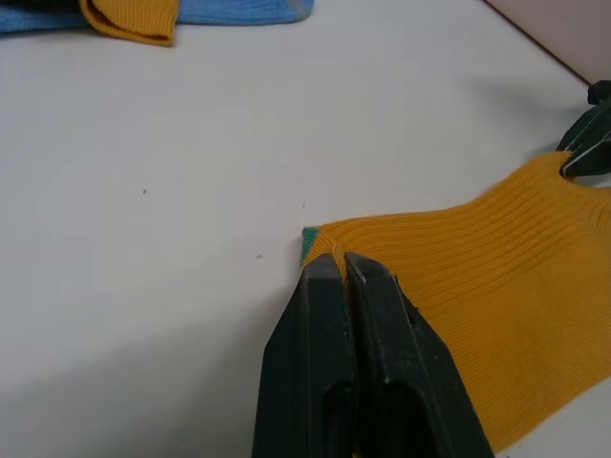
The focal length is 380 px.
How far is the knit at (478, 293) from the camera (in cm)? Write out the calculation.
Real span: about 7.7 cm
Endpoints: (452, 208), (523, 435)
Span in the image = sqrt((523 - 452)^2 + (435 - 208)^2) = 238 px
Distance = focal length * real span / span in the image = 380 * 7.7 / 238 = 12.3 cm
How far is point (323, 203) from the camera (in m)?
0.142
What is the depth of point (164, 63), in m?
0.172
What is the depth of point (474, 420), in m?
0.056
